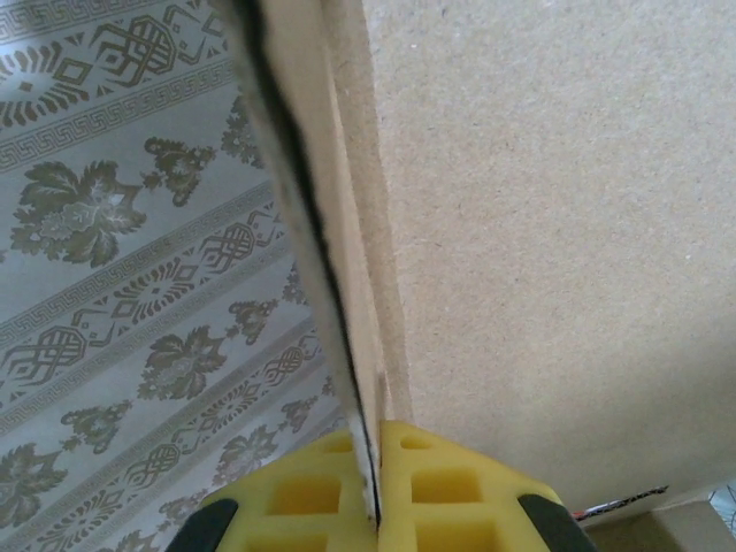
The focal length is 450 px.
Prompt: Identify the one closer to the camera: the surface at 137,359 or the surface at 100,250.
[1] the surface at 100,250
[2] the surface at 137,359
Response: 1

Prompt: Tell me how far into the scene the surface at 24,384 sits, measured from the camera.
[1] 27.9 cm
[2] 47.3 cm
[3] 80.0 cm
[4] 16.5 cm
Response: 1

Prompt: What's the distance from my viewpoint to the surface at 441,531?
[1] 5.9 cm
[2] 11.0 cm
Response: 1

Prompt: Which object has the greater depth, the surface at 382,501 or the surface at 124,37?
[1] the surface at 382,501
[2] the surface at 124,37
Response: 2

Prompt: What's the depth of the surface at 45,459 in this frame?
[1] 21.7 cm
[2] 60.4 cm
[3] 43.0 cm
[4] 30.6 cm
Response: 4

